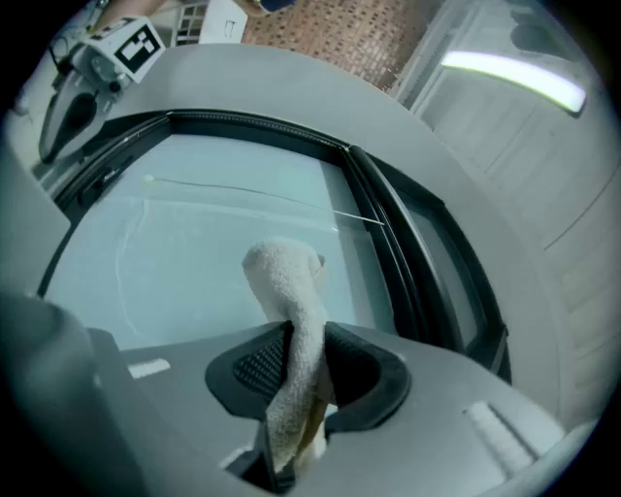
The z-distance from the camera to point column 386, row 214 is 32.8 centimetres.
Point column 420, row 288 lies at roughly 22.6 centimetres from the camera.
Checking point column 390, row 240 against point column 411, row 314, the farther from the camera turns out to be point column 390, row 240.
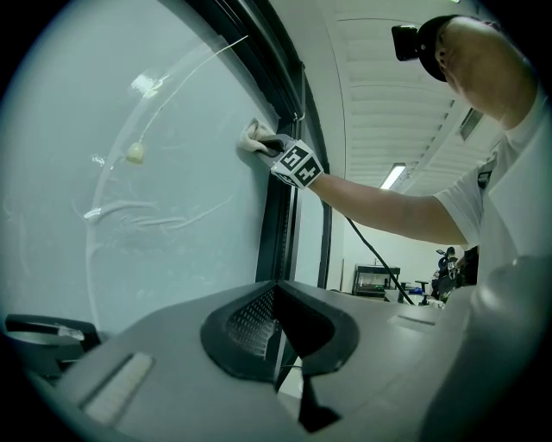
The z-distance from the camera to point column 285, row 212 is 41.9 centimetres.
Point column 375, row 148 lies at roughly 166.2 centimetres from the camera.
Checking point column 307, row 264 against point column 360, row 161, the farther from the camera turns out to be point column 360, row 161.
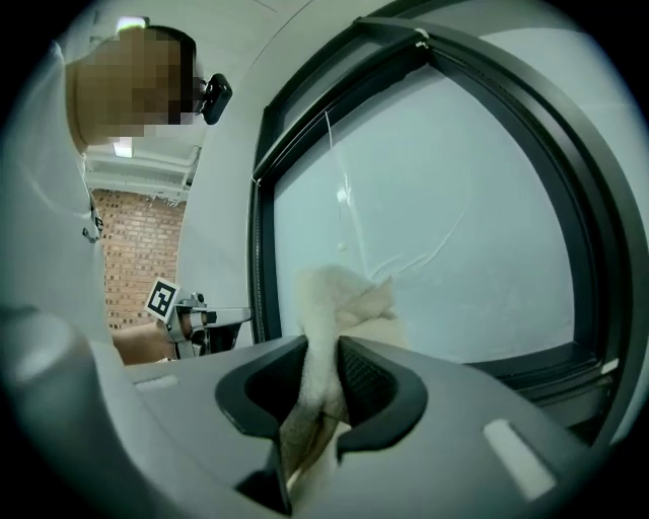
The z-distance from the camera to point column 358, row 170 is 38.0 centimetres.
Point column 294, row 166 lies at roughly 61.5 centimetres from the camera.
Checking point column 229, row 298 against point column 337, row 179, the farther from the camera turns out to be point column 229, row 298.
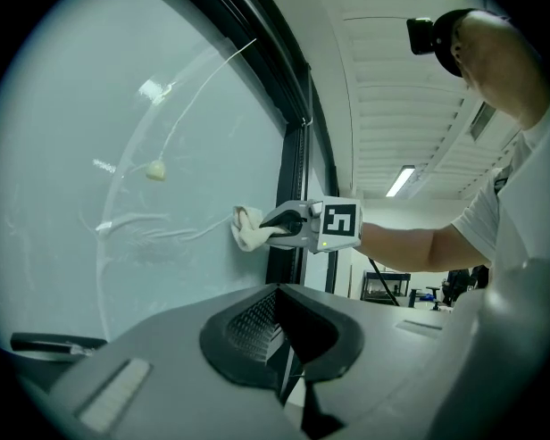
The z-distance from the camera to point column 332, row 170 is 214.5 centimetres.
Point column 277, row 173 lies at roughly 47.5 centimetres from the camera.
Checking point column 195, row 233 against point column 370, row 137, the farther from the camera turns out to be point column 370, row 137.
